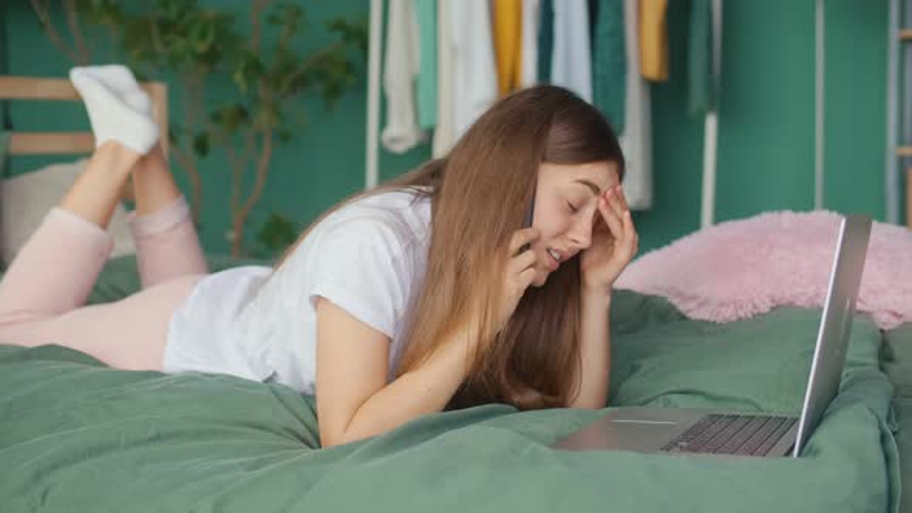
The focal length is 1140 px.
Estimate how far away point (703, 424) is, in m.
1.182
